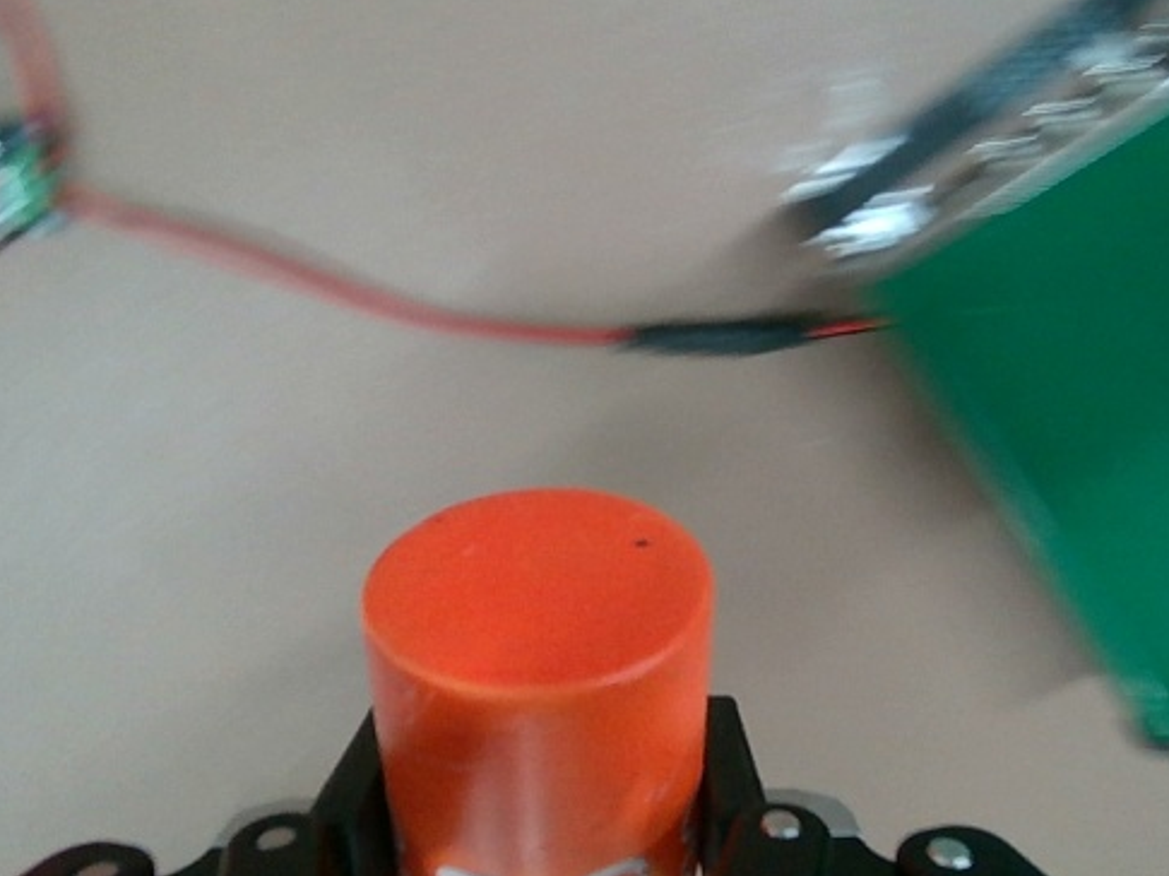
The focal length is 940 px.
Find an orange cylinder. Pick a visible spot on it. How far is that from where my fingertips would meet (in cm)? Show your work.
Where the fingertips would meet: pixel (555, 748), depth ≈ 16.4 cm
Orange cylinder: pixel (540, 619), depth ≈ 11.1 cm
Ahead = object depth − fingertip depth = 11.1 − 16.4 = -5.3 cm
Right of the fingertips ≈ 0.2 cm
Down from the fingertips ≈ -3.6 cm
Straight-line distance = √(ahead² + right² + down²) = √((-5.3)² + 0.2² + (-3.6)²) = 6.4 cm
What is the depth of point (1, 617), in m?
0.36
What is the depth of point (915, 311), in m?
0.22
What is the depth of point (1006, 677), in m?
0.31
